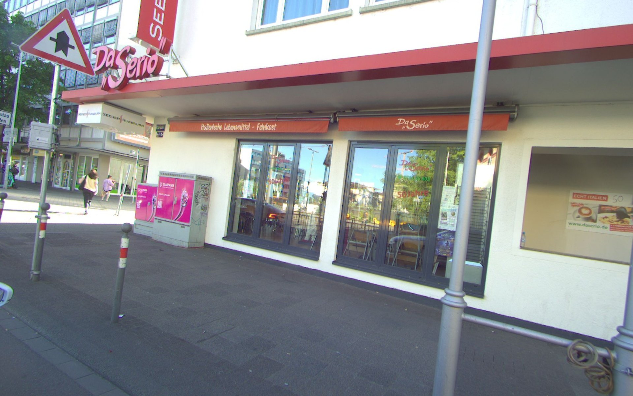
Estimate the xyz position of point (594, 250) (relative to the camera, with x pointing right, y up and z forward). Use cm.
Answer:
(517, -78, 607)

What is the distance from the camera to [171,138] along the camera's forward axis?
9099mm

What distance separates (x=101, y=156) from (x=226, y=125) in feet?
72.0

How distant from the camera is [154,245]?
7.78 metres

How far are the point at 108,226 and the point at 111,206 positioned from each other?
37.0 ft

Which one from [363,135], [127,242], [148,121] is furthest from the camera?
[148,121]

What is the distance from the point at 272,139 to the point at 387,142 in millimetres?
2696

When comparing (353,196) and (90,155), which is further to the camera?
(90,155)

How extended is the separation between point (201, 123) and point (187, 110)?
583mm

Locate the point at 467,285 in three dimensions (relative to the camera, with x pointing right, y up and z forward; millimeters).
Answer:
(2431, -1227, 5302)

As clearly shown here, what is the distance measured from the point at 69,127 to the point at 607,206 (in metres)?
34.4

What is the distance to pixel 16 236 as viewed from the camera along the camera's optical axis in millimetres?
6958

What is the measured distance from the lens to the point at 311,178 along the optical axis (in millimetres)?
16756

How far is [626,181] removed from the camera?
19.4 ft

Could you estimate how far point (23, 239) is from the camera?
6713mm

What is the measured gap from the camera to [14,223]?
856cm

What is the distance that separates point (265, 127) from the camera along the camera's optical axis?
6979 mm

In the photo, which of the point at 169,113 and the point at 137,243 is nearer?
the point at 137,243

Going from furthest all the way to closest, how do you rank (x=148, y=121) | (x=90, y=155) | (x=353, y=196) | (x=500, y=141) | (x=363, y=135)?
(x=90, y=155) → (x=148, y=121) → (x=353, y=196) → (x=363, y=135) → (x=500, y=141)

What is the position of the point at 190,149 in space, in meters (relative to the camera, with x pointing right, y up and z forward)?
(-3.40, 1.47, 8.70)

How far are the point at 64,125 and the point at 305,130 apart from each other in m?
30.4

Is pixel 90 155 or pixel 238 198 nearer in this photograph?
pixel 238 198

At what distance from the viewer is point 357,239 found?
832cm
